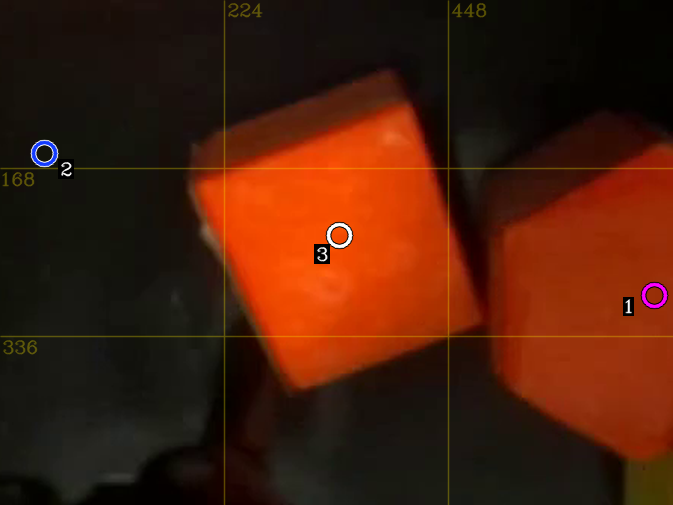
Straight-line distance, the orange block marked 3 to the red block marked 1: 38 mm.
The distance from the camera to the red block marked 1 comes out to 132 mm.
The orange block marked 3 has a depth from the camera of 135 mm.
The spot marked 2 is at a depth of 124 mm.
